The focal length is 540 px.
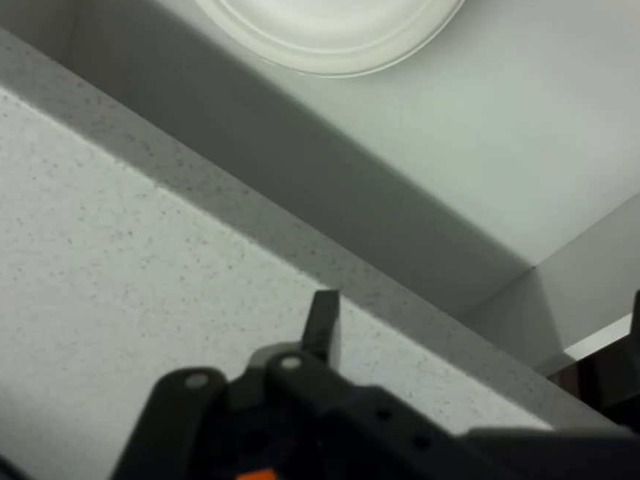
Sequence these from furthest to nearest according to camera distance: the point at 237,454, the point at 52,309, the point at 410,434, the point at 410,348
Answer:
1. the point at 52,309
2. the point at 410,348
3. the point at 237,454
4. the point at 410,434

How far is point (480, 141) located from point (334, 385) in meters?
0.271

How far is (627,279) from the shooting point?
0.280 m

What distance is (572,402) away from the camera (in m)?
0.282

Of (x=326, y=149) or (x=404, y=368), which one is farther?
(x=326, y=149)

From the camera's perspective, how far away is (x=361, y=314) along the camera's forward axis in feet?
0.800

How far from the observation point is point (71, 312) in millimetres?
307

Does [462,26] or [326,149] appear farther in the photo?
[326,149]

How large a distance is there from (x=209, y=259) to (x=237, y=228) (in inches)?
0.89

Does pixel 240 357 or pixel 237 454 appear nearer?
pixel 237 454

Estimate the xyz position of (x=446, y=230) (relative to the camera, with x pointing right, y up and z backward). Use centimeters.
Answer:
(9.3, 0.7, -39.0)

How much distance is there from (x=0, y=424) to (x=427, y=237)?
357mm

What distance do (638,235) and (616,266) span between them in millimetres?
21

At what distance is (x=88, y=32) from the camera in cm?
37.0

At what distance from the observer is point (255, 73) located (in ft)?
1.163

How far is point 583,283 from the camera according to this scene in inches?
12.25

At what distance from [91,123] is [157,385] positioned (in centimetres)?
15.0

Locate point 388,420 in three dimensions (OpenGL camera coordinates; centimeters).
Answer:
(1.2, -3.0, -9.0)

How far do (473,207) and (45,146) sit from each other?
0.261m

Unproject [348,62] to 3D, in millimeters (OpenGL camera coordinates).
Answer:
(16, 97, -297)

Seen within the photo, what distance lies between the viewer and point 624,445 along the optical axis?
0.088 meters

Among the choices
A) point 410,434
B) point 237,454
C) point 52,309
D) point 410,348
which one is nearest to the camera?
point 410,434

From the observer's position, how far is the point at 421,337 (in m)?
0.252
